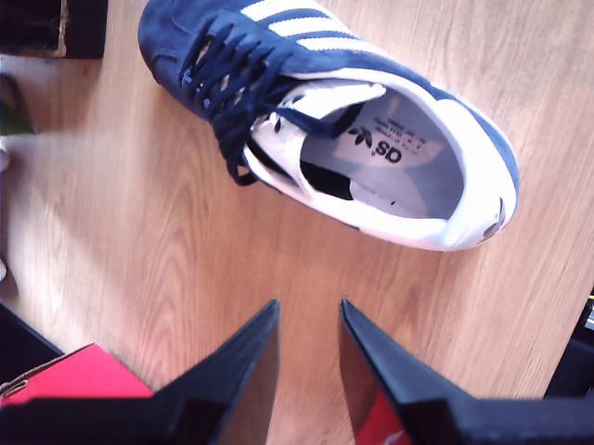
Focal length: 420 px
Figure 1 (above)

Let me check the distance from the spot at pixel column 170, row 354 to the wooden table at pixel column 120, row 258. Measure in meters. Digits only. 0.101
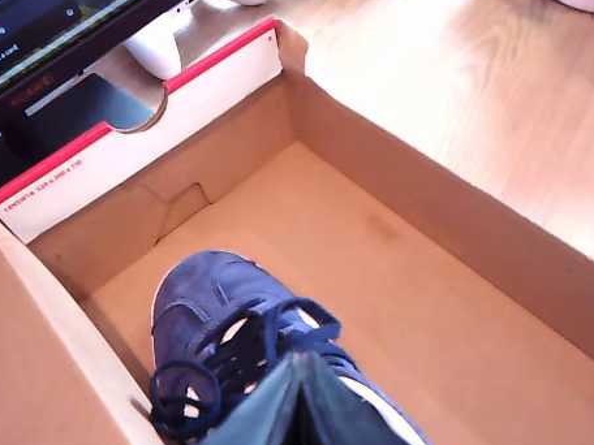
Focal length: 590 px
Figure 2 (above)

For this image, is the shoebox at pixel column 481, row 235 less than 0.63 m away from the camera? yep
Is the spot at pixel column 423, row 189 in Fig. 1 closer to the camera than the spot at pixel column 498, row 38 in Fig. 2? yep
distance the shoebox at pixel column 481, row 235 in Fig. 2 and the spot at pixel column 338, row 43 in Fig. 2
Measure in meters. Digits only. 0.273
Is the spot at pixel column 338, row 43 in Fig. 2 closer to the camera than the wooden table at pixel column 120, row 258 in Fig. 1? nope
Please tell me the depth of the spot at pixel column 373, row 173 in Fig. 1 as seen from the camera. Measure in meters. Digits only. 0.252
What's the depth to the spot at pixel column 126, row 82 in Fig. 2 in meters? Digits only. 0.546
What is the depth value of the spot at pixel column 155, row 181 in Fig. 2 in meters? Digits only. 0.384
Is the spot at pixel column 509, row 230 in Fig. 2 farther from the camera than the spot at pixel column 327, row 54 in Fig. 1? yep
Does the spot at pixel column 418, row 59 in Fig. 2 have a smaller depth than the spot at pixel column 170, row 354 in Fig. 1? nope
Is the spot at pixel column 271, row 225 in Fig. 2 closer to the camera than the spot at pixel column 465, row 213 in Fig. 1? nope
